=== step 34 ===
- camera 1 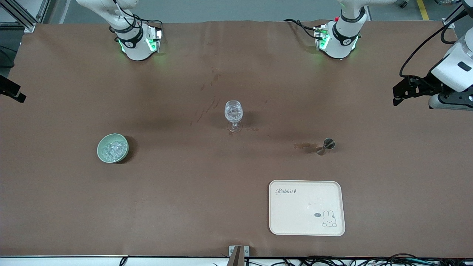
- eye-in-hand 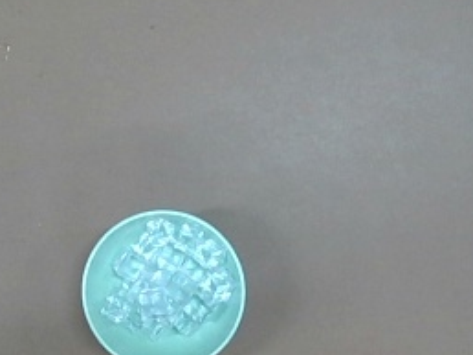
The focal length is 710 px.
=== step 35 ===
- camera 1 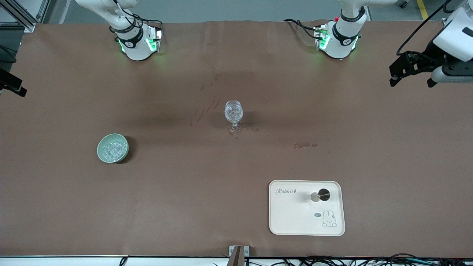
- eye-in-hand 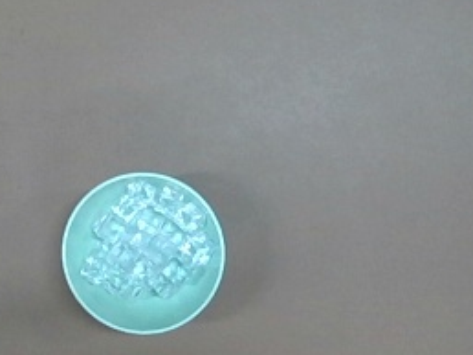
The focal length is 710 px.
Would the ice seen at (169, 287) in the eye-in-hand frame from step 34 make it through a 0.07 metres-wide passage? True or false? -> false
